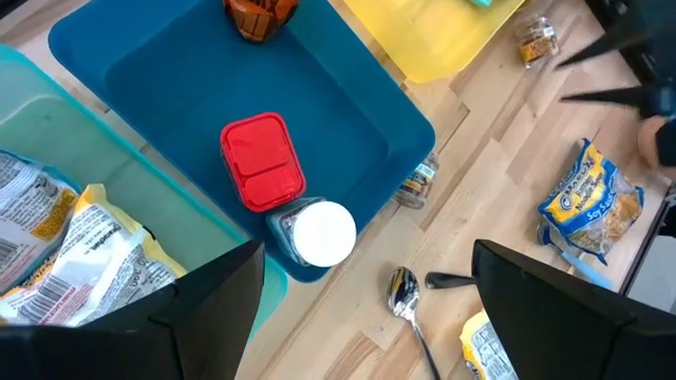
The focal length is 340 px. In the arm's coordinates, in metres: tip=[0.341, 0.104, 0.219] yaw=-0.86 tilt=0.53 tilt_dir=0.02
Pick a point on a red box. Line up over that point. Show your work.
Red box: pixel (257, 147)
Going straight down, the gripper lands at: (290, 230)
Error right in the picture ≈ -0.021 m
Error up in the picture ≈ 0.059 m
Picture right, in the arm's axes = (cos(yaw), sin(yaw)) = (cos(-0.86), sin(-0.86)) = (0.652, -0.758)
Picture up, in the arm's axes = (-sin(yaw), cos(yaw)) = (0.758, 0.652)
Move = error right · picture right + error up · picture up = -0.021 · (0.652, -0.758) + 0.059 · (0.758, 0.652) = (0.031, 0.054) m
Goal = tip + move = (0.341, 0.104) + (0.031, 0.054) = (0.372, 0.158) m
Distance to move = √(0.031² + 0.054²) = 0.062 m
Lined up to begin with (within 0.02 m)? 0.062 ≥ 0.02, so no
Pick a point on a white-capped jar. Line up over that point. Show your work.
White-capped jar: pixel (311, 225)
Going straight down, the gripper lands at: (290, 230)
Error right in the picture ≈ 0.012 m
Error up in the picture ≈ 0.004 m
Picture right, in the arm's axes = (cos(yaw), sin(yaw)) = (cos(-0.86), sin(-0.86)) = (0.652, -0.758)
Picture up, in the arm's axes = (-sin(yaw), cos(yaw)) = (0.758, 0.652)
Move = error right · picture right + error up · picture up = 0.012 · (0.652, -0.758) + 0.004 · (0.758, 0.652) = (0.011, -0.006) m
Goal = tip + move = (0.341, 0.104) + (0.011, -0.006) = (0.352, 0.098) m
Distance to move = √(0.011² + (-0.006)²) = 0.013 m
Lined up to begin with (within 0.02 m)? 0.013 < 0.02, so yes
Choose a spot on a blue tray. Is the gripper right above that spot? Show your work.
Blue tray: pixel (158, 53)
Going straight down, the gripper lands at: (290, 230)
Error right in the picture ≈ -0.099 m
Error up in the picture ≈ 0.152 m
Picture right, in the arm's axes = (cos(yaw), sin(yaw)) = (cos(-0.86), sin(-0.86)) = (0.652, -0.758)
Picture up, in the arm's axes = (-sin(yaw), cos(yaw)) = (0.758, 0.652)
Move = error right · picture right + error up · picture up = -0.099 · (0.652, -0.758) + 0.152 · (0.758, 0.652) = (0.051, 0.174) m
Goal = tip + move = (0.341, 0.104) + (0.051, 0.174) = (0.392, 0.278) m
Distance to move = √(0.051² + 0.174²) = 0.181 m
Lined up (within 0.02 m)? 0.181 ≥ 0.02, so no
